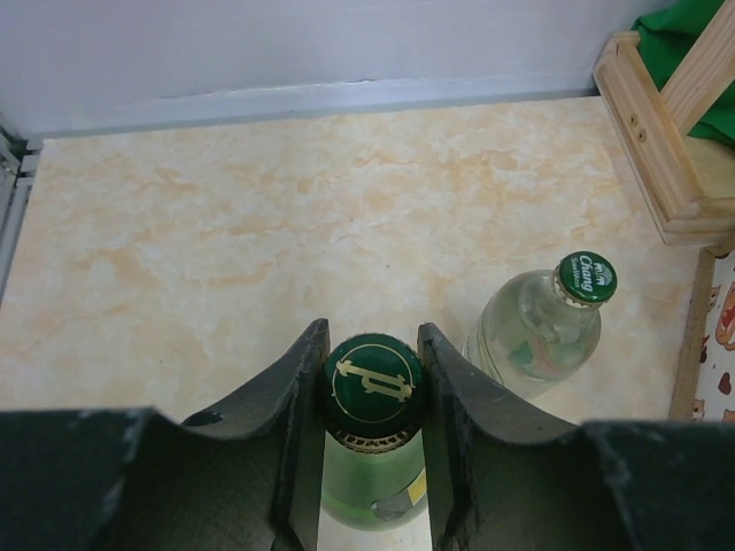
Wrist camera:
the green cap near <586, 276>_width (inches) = 1.1
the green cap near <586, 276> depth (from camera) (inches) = 8.1
